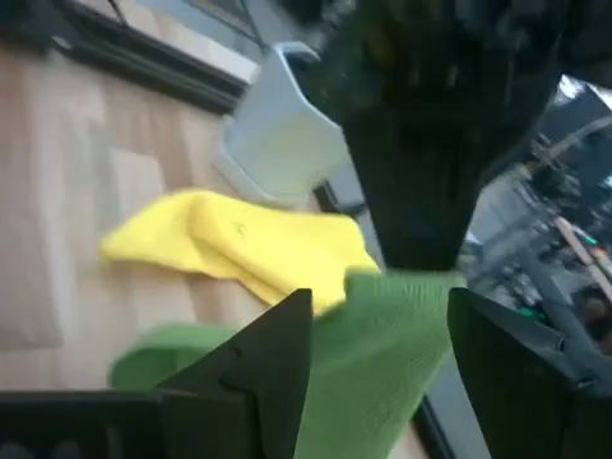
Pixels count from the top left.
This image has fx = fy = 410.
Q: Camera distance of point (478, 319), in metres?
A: Looks like 0.084 metres.
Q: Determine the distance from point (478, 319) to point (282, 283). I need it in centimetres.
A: It's about 31.7 centimetres.
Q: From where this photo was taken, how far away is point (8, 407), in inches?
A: About 1.4 inches from the camera.
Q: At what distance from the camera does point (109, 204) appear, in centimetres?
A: Maybe 34.5 centimetres.
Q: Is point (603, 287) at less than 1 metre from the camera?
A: No.
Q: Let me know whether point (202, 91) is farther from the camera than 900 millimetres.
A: No.
